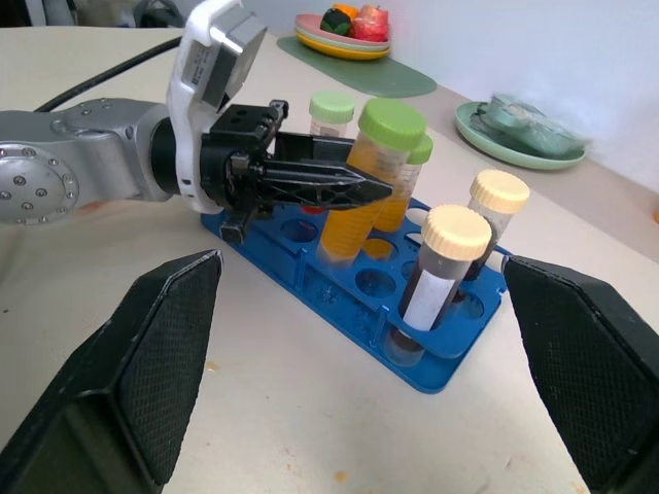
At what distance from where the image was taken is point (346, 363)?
27.3 cm

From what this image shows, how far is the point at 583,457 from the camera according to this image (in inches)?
2.75

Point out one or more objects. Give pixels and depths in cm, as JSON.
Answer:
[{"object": "blue rack", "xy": [350, 298], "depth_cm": 27.4}, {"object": "yellow-orange tube", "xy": [350, 225], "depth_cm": 25.0}]

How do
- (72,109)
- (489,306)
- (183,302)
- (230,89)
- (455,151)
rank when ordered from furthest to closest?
1. (455,151)
2. (489,306)
3. (72,109)
4. (230,89)
5. (183,302)

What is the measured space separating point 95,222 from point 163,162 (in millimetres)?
144

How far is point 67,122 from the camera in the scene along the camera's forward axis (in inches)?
8.78

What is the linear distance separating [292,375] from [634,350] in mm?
220

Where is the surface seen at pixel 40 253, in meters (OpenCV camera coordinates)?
(-0.210, 0.006, 0.296)

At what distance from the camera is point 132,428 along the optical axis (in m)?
0.058

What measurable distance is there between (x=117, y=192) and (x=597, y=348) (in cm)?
24.6

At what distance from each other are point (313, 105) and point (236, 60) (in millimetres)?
133

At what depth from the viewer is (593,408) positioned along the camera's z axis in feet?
0.222

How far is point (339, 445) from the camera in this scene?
0.754 ft

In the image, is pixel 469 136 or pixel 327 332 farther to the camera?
pixel 469 136

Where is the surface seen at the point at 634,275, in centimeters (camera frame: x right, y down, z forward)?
(31.2, 3.1, 40.4)

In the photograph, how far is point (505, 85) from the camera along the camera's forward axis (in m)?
0.678

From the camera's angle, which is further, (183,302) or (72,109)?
(72,109)

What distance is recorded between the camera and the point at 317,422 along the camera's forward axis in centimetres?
23.8
